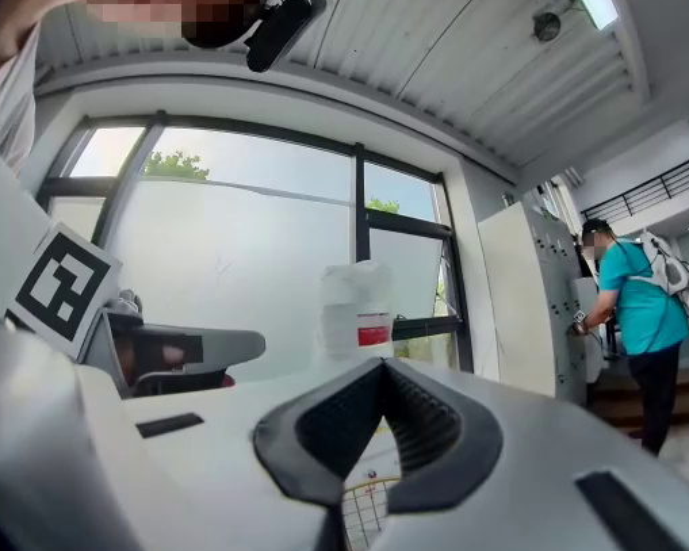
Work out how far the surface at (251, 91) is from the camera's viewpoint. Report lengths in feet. 3.5 feet
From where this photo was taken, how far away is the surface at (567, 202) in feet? 11.2 feet
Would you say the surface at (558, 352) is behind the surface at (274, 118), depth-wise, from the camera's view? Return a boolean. false
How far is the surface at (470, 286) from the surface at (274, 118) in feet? 6.7 feet
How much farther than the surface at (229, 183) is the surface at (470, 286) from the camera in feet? 0.7 feet
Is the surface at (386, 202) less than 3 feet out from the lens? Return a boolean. false
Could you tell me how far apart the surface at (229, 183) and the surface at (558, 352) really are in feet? 7.8 feet
